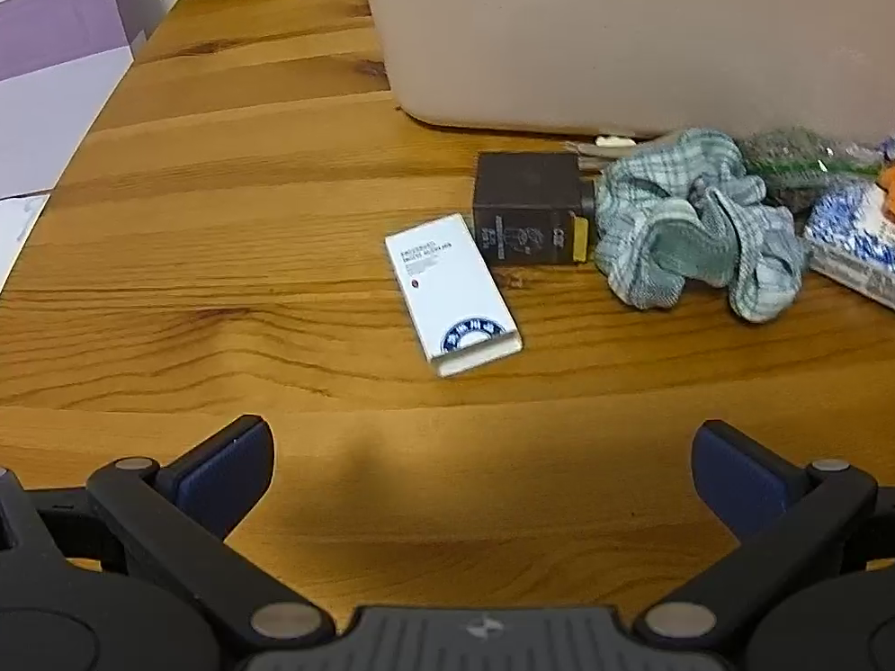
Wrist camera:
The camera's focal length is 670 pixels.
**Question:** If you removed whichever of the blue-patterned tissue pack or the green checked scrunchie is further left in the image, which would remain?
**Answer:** the blue-patterned tissue pack

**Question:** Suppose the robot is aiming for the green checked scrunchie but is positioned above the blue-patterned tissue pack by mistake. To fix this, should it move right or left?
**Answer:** left

